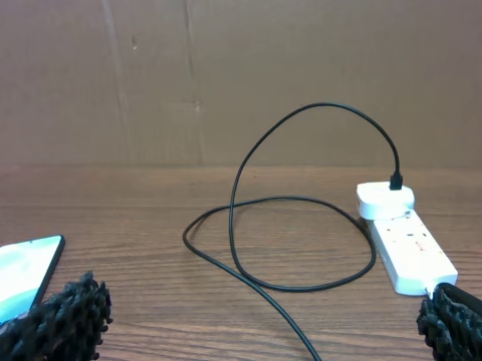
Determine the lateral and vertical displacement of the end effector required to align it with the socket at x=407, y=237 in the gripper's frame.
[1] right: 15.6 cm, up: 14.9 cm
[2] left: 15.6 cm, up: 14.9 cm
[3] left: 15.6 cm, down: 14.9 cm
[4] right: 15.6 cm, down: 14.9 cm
[4] right: 15.6 cm, down: 14.9 cm

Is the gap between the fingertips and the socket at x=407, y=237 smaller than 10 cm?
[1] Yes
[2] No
[2] No

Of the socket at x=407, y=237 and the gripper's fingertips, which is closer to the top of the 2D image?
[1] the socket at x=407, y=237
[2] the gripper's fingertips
[1] the socket at x=407, y=237

